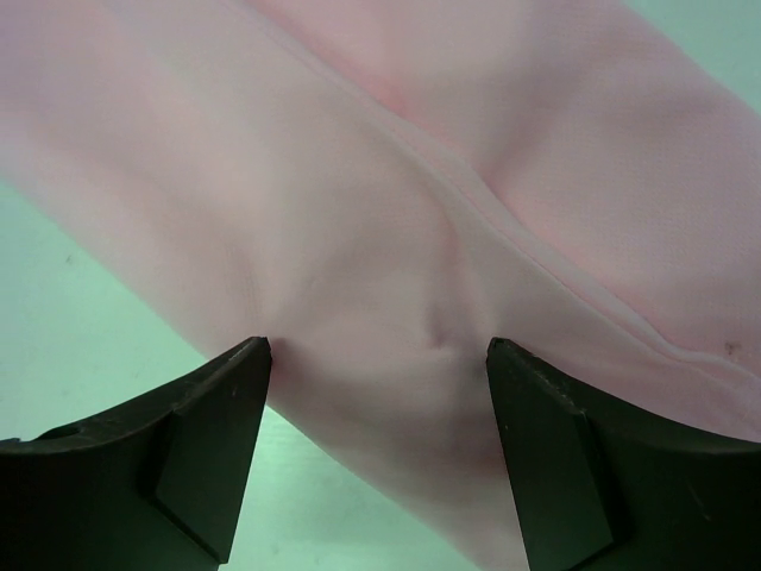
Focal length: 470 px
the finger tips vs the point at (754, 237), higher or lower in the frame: lower
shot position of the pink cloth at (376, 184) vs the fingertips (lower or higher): higher
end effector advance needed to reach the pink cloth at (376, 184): 3.4 centimetres
